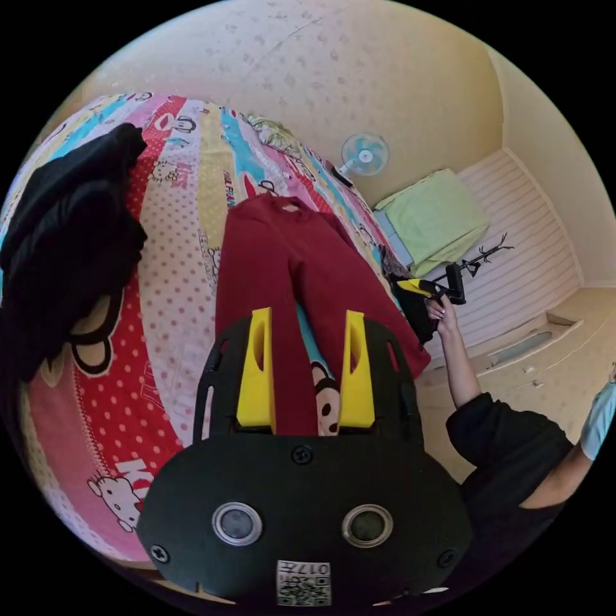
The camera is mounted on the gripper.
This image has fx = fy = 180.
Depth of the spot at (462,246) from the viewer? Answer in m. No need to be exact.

The spot at (462,246) is at a depth of 1.60 m.

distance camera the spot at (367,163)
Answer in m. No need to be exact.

The estimated depth of the spot at (367,163) from the camera is 1.06 m.

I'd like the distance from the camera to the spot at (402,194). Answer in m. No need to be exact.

Seen from the camera, the spot at (402,194) lies at a depth of 1.80 m.

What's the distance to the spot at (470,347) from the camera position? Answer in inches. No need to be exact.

The spot at (470,347) lies at roughly 77 in from the camera.

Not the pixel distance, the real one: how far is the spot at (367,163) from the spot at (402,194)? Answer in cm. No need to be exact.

The straight-line distance between the spot at (367,163) and the spot at (402,194) is 109 cm.

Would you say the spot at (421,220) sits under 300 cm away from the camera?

yes

